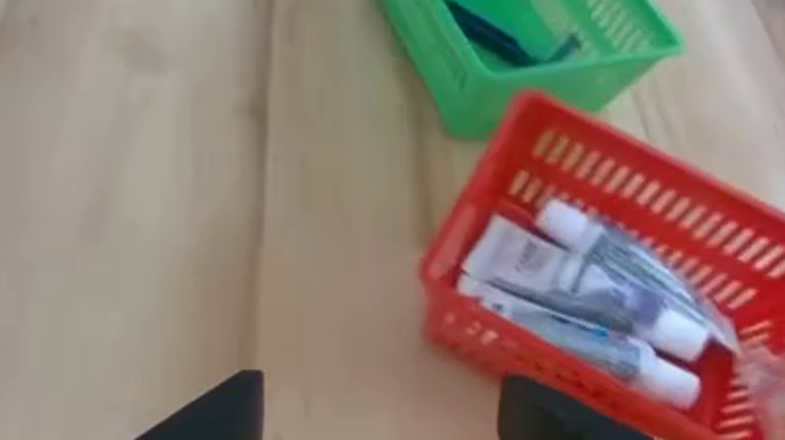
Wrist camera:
1. Is advancing the gripper 7.2 cm too little to take its fingertips up to the red slatted plastic basket seen at 782,276?
(A) Yes (B) No
A
2. in the photo, which way should the gripper shift sideways to get out of the way of the red slatted plastic basket seen at 782,276?
(A) left (B) right
A
